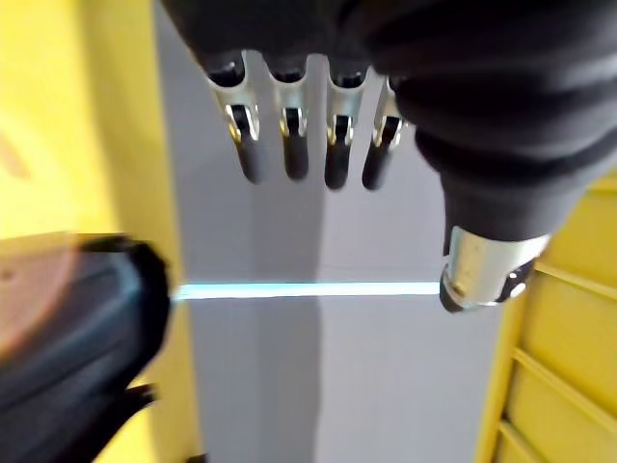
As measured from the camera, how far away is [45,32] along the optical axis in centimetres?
21.8

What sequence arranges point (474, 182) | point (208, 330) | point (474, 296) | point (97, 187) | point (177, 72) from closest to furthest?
point (474, 182) < point (474, 296) < point (97, 187) < point (177, 72) < point (208, 330)

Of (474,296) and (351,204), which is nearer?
(474,296)

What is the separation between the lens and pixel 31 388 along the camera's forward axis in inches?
6.82

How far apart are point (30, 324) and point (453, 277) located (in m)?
0.245

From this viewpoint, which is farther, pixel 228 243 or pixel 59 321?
pixel 228 243

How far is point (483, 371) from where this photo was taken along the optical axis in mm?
1057

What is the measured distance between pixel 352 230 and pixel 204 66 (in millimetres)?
778

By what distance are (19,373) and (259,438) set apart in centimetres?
92.4

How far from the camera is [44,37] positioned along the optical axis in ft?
0.712

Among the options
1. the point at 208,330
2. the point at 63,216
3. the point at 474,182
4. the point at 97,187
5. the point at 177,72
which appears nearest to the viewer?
the point at 474,182

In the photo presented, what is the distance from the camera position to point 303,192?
786 mm

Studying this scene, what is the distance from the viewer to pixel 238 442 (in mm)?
924

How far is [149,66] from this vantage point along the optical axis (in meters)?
0.392

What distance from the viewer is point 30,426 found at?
166mm

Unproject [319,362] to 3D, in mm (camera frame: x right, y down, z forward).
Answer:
(13, 348, 921)

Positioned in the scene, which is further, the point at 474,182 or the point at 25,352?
the point at 25,352

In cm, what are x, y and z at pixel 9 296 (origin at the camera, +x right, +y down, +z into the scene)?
(-18.8, 2.9, 18.3)

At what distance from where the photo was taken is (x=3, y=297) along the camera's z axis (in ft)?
0.590

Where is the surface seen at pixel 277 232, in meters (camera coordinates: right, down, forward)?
(-0.102, -0.042, 0.799)

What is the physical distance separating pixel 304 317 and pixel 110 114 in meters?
0.690

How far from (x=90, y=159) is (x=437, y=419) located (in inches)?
48.09

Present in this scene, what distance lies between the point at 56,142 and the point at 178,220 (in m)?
0.532
